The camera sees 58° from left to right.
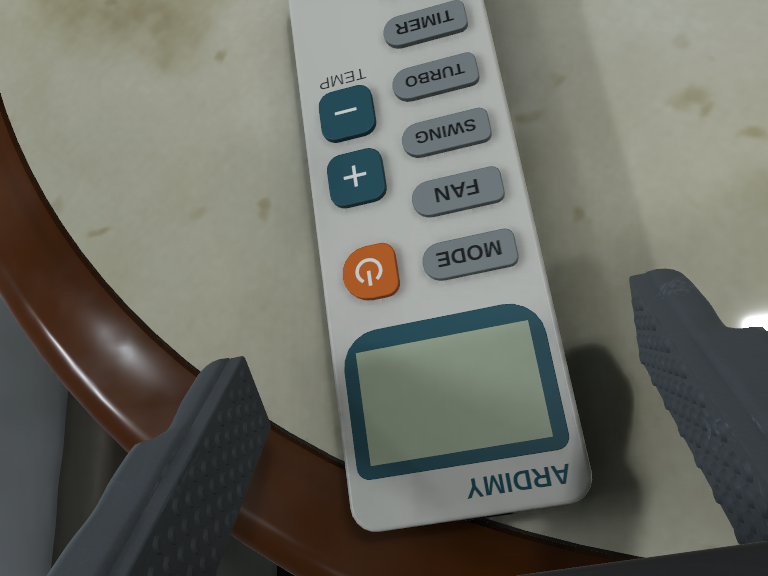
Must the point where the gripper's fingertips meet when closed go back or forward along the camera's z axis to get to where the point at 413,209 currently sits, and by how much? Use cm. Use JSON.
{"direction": "forward", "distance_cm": 2.4}

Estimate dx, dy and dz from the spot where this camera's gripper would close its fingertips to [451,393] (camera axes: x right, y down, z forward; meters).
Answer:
(0.004, 0.010, 0.008)

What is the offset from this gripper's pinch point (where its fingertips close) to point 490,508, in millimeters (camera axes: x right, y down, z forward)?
(12, 34, 0)

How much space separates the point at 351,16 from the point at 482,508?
13.7cm

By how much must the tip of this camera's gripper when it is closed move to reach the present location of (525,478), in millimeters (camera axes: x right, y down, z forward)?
(19, 27, 0)

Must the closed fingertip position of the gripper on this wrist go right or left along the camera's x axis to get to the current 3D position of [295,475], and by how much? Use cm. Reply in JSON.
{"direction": "left", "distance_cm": 3.5}

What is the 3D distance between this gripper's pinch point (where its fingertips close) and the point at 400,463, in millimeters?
28

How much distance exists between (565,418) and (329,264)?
0.225 feet

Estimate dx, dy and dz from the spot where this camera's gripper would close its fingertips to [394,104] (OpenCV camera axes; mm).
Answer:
(-9, -64, 33)

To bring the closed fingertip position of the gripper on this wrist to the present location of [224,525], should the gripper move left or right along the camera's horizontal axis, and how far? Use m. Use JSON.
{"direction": "left", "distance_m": 0.042}

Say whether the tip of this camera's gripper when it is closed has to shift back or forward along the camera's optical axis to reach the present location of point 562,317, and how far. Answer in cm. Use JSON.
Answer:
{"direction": "forward", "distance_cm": 2.7}

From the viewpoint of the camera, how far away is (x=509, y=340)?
16.0cm

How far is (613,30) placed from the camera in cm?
19.7

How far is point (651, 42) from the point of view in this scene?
193 millimetres

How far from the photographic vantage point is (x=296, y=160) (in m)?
0.209

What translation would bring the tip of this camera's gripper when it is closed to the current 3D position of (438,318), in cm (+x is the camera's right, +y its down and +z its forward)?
(0.1, -0.8, 1.4)

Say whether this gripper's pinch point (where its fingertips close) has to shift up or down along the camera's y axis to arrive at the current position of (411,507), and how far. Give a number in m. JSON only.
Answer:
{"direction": "down", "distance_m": 0.035}

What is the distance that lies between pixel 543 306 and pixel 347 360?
0.049 metres

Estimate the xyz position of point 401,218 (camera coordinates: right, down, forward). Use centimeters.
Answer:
(0.4, -1.8, 17.5)

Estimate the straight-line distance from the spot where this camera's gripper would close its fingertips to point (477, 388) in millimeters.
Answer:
15
